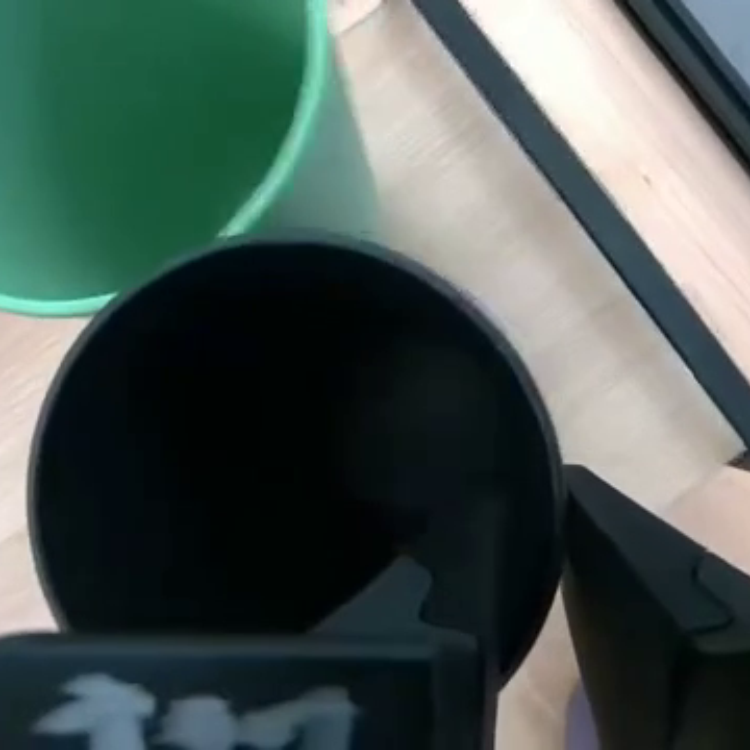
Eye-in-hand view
**Question:** what in-plane offset gets the end effector aligned with the green cup in the wrist cam view
**Answer:** Left: 4.0 inches and up: 2.1 inches

**Question:** The green cup — how far ahead of the fingertips along the approach axis?
**Answer:** 2.6 inches

